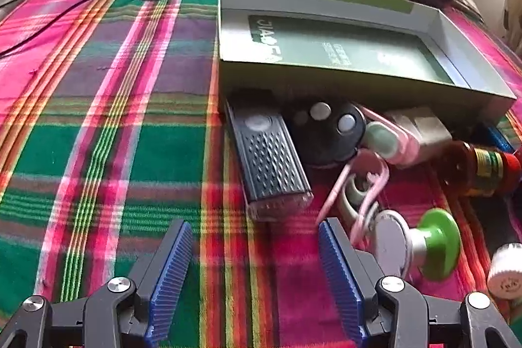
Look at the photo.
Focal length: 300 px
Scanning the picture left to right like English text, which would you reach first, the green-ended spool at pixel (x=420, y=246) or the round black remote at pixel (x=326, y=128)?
the round black remote
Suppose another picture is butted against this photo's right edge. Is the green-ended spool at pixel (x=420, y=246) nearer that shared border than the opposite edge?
yes
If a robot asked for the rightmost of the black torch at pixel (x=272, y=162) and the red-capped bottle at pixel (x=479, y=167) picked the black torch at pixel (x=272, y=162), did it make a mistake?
yes
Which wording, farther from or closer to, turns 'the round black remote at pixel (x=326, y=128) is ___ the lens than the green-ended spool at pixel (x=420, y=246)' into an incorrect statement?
closer to
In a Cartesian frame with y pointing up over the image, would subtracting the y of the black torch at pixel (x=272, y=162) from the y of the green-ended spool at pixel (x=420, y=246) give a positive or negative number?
negative
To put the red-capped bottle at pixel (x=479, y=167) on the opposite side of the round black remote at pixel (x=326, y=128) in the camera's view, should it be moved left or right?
left
